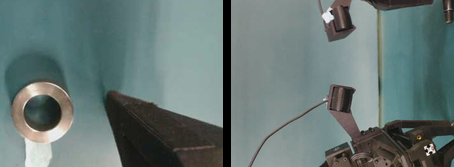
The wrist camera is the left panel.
How wide is the washer @ 43,111, so I know how far to open the claw?
=> 2.2 centimetres.
